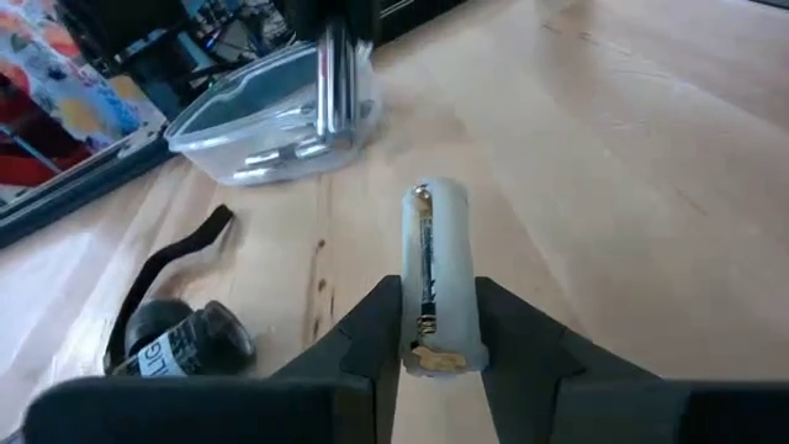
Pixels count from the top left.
Operator: Determine the physical width of the white tube-shaped battery holder.
Robot: approx. 0.7 in
